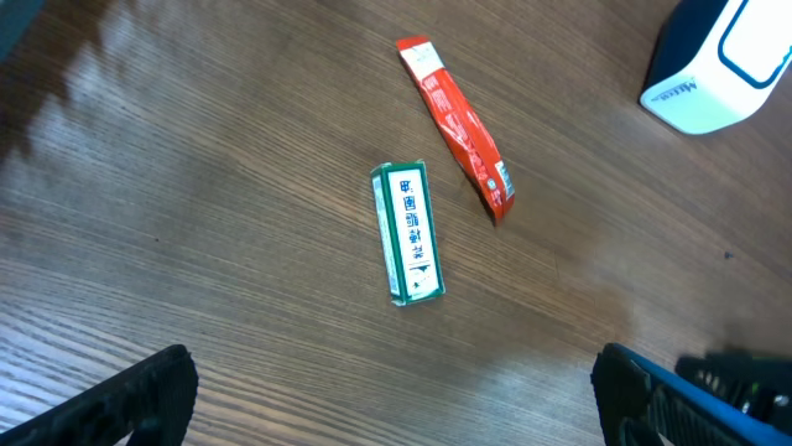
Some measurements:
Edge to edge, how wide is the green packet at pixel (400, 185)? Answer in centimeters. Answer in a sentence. In reality, the green packet at pixel (400, 185) is 3.6 cm wide.
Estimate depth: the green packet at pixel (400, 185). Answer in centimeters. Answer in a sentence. The range from the camera to the green packet at pixel (400, 185) is 27.1 cm.
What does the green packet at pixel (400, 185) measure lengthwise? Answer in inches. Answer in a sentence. At full length, the green packet at pixel (400, 185) measures close to 3.7 in.
